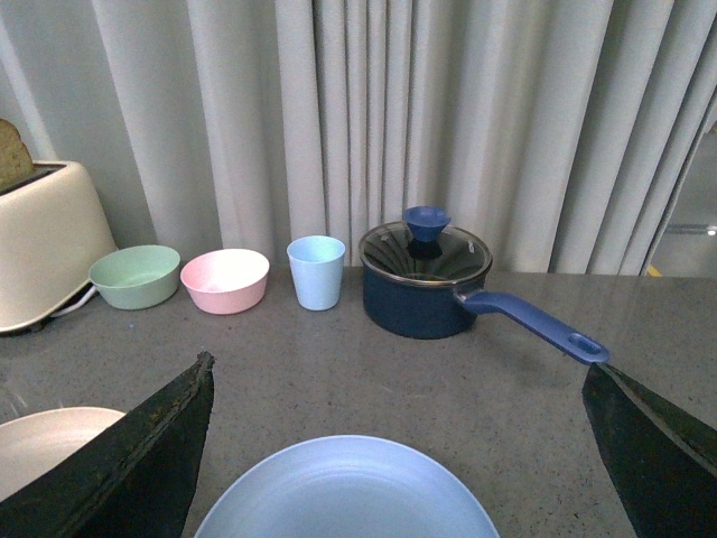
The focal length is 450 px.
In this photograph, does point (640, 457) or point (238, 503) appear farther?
point (238, 503)

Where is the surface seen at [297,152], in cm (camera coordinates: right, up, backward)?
(-8.3, 16.4, -60.1)

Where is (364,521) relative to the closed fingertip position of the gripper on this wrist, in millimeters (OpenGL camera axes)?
(-3, -170, -245)

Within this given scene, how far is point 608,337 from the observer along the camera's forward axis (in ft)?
1.840

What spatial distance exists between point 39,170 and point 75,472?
677 mm

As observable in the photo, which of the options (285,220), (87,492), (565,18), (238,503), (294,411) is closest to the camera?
(87,492)

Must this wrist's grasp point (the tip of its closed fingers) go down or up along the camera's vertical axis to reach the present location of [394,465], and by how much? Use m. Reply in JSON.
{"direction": "down", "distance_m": 0.138}

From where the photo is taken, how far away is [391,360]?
51.8 centimetres

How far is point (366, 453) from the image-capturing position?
0.381 metres

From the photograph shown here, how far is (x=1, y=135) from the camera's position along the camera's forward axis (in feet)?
1.806

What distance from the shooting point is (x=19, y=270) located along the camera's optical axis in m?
0.524

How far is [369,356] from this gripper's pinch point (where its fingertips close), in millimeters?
429

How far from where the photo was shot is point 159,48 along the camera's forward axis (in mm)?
570

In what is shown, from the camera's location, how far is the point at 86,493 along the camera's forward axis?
0.203ft

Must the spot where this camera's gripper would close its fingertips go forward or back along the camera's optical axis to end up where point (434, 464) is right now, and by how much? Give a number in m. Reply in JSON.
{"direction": "forward", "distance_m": 0.262}

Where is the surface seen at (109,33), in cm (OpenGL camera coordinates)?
(-30.0, 29.0, -53.0)

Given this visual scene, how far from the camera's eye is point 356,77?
0.544 meters

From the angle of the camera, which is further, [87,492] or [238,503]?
[238,503]

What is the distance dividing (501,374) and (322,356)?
205 mm

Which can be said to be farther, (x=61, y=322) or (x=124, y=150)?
(x=124, y=150)

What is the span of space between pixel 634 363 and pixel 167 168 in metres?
0.666

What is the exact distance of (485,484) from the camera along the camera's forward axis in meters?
0.380

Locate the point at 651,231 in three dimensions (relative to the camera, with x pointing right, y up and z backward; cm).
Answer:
(43.0, 6.3, -65.0)

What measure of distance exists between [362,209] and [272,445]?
0.355 meters

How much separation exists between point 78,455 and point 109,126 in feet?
2.253

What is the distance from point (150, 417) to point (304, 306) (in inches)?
20.92

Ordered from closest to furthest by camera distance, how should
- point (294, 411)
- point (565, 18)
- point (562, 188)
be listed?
1. point (294, 411)
2. point (565, 18)
3. point (562, 188)
